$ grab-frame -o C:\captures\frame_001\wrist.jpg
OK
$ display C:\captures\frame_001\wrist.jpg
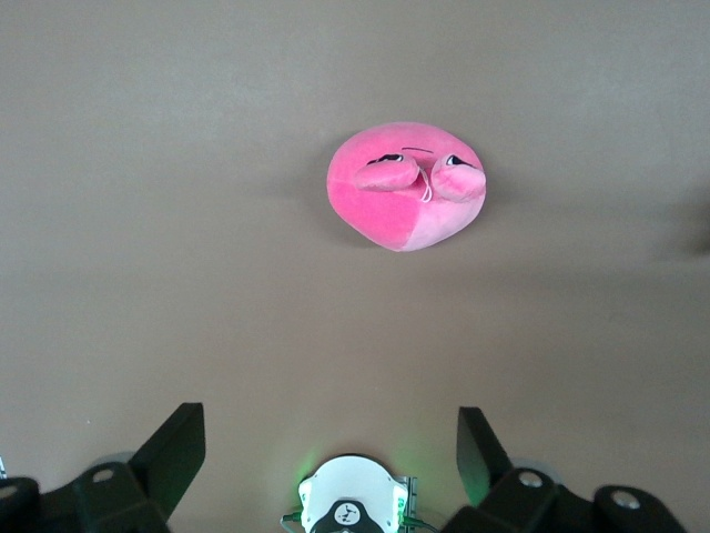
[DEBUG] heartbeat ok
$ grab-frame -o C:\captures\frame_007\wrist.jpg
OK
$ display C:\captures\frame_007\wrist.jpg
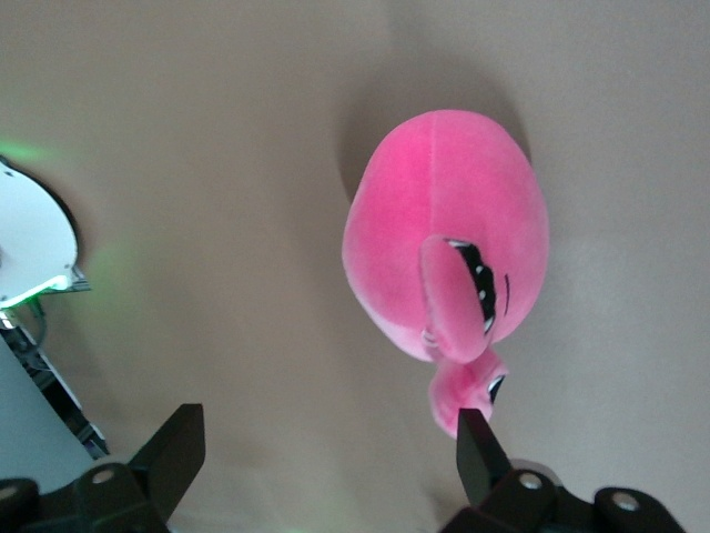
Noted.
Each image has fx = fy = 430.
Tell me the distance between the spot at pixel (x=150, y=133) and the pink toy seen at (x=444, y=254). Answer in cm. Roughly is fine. 34
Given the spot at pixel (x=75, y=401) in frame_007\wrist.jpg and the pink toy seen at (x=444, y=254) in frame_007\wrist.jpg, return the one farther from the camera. spot at pixel (x=75, y=401) in frame_007\wrist.jpg
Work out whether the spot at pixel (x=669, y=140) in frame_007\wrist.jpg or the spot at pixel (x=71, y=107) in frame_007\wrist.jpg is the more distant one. spot at pixel (x=71, y=107) in frame_007\wrist.jpg
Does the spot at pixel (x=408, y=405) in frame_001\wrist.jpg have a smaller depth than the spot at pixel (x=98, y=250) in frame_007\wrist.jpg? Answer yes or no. no
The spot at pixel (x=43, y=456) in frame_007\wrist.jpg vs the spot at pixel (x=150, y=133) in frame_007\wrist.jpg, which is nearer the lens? spot at pixel (x=150, y=133) in frame_007\wrist.jpg
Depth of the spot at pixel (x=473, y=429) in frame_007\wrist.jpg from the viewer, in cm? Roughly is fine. 13
